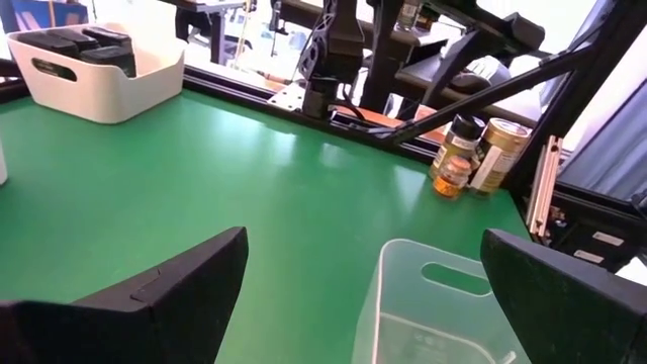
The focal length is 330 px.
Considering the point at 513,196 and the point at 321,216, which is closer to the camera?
the point at 321,216

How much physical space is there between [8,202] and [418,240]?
41.2 centimetres

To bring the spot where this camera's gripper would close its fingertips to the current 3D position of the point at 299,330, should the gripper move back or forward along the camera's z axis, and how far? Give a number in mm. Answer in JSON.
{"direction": "forward", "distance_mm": 152}

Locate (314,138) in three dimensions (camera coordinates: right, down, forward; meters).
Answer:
(-0.019, -0.079, 0.540)

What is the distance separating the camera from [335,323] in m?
0.274

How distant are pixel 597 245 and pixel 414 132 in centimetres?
36.7

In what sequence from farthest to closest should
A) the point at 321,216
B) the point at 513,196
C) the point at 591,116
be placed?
the point at 591,116
the point at 513,196
the point at 321,216

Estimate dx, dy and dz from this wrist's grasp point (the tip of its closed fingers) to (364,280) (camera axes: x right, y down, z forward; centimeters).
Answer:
(2.7, 7.3, 21.0)

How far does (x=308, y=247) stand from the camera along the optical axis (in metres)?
0.338

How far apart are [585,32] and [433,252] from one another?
40.9 centimetres

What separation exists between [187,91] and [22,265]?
0.394m

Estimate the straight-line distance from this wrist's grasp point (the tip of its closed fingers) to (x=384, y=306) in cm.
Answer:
19.9

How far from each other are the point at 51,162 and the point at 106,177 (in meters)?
0.062

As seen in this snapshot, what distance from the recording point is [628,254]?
54.6 cm

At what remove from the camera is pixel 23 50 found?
0.387m

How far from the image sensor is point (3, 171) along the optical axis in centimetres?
30.9

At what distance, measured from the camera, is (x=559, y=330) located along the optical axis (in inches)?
2.89

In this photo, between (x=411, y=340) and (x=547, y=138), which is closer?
(x=411, y=340)

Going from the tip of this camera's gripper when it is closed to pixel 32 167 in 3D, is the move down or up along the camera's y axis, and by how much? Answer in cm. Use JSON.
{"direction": "up", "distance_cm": 3.8}

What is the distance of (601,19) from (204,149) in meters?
0.544

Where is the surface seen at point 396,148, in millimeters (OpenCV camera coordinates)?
(119, -64, 555)

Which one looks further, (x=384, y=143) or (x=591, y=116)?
(x=591, y=116)

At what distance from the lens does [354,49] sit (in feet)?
1.653

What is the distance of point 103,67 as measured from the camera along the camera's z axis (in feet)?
1.270

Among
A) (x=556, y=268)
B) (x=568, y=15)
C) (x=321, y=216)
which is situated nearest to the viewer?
(x=556, y=268)

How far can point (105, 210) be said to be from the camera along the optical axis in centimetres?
31.5

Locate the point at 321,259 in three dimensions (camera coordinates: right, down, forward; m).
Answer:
(-0.004, 0.074, 0.329)
